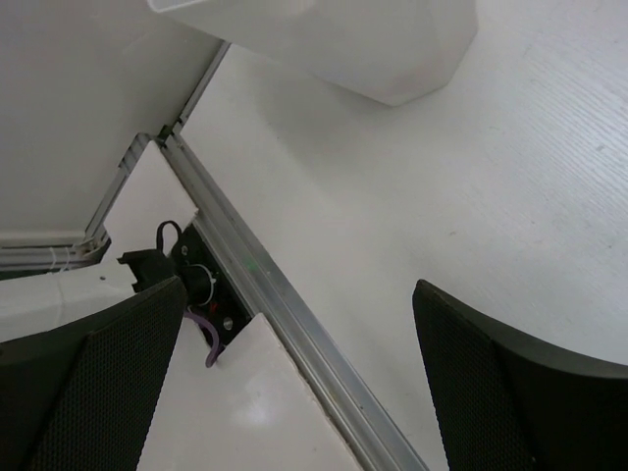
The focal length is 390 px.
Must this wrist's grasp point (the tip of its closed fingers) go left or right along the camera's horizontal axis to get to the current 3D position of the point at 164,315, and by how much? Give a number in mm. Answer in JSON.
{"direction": "left", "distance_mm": 44}

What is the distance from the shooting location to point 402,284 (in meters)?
0.445

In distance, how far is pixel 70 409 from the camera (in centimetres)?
8.0

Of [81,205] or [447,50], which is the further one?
[81,205]

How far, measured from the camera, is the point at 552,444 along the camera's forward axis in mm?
65

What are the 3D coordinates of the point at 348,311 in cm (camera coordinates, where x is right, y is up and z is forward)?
(4.3, -8.8, 48.4)

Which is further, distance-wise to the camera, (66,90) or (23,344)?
(66,90)

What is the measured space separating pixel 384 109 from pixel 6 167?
61.1 centimetres

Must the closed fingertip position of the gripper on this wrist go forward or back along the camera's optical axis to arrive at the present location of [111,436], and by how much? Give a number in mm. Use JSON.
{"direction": "back", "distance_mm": 54}

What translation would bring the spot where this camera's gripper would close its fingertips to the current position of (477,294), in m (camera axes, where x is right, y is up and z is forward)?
(0.176, -0.039, 0.249)

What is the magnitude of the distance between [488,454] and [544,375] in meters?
0.033

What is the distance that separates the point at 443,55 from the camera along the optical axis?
35.7cm

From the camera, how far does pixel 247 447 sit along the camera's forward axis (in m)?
0.573

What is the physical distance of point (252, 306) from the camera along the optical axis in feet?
1.894

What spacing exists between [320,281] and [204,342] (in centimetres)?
24.8

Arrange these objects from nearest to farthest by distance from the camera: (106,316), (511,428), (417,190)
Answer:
1. (511,428)
2. (106,316)
3. (417,190)

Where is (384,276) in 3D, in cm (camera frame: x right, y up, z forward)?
(8.3, -4.1, 45.7)

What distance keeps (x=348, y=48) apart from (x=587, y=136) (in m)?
0.239

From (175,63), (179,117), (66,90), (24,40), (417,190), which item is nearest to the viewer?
(417,190)

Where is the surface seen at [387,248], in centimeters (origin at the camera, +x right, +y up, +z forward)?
(8.6, -0.9, 45.5)

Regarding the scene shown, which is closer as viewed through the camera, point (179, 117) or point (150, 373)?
point (150, 373)

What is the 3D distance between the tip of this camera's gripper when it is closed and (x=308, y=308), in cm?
37.8

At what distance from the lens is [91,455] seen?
0.088 metres

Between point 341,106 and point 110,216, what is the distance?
55.4cm

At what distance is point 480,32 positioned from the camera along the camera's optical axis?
0.396 metres

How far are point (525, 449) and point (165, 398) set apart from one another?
72.9cm

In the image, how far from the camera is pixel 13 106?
0.558 m
